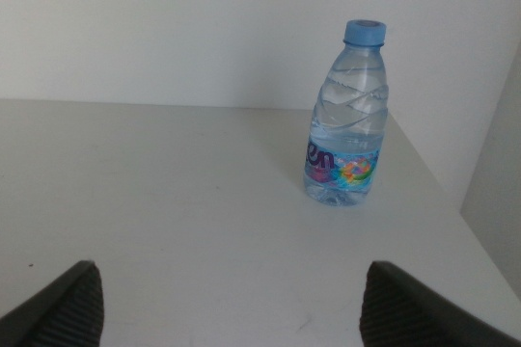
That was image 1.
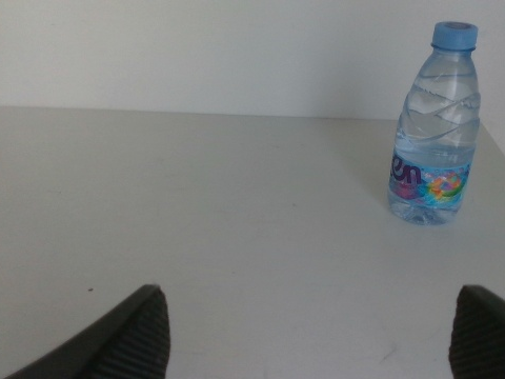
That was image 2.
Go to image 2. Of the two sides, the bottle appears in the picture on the right.
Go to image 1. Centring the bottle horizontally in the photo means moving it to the left.
